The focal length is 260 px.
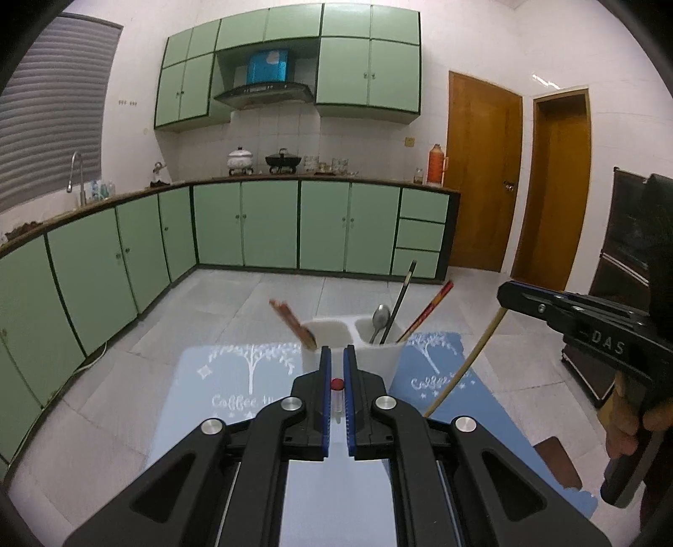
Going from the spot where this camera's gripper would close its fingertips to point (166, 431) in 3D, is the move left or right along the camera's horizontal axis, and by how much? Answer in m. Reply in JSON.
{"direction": "left", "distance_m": 0.258}

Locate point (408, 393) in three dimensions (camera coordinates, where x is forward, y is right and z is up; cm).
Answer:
(40.5, 12.3, -18.4)

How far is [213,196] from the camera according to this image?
5.929 feet

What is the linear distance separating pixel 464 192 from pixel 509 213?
612 mm

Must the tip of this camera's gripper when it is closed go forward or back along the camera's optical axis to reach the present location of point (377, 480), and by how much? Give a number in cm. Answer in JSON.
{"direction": "forward", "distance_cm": 13.0}

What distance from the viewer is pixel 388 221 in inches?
72.00

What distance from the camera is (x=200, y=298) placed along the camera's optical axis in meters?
1.632

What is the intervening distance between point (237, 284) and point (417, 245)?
1.406 meters

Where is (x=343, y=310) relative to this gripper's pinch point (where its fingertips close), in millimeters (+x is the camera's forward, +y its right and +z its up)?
(1488, 40, -119)

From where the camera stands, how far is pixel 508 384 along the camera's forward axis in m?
1.033

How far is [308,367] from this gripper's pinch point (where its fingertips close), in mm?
224

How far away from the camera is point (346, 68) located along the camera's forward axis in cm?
140.8

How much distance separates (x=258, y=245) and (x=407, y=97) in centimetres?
164.9

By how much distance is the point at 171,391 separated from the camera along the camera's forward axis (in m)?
0.354

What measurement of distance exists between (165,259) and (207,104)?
132.9 cm

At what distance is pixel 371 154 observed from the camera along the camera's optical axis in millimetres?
2092

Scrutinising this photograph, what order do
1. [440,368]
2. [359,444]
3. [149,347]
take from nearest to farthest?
[359,444] < [440,368] < [149,347]

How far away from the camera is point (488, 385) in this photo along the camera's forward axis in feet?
3.410

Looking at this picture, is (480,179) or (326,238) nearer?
(326,238)

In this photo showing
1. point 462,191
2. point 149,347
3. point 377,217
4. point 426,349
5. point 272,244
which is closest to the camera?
point 426,349

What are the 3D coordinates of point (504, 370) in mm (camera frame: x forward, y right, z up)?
(1122, 904, -456)

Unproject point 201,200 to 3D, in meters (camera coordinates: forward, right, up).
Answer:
(1.823, -1.109, 0.701)

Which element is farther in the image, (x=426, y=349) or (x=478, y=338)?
(x=478, y=338)

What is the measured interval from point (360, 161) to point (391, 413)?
93.38 inches

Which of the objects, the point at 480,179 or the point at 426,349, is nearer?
the point at 426,349

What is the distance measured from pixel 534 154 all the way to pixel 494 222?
35.69 inches

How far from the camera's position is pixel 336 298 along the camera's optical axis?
1.753 metres
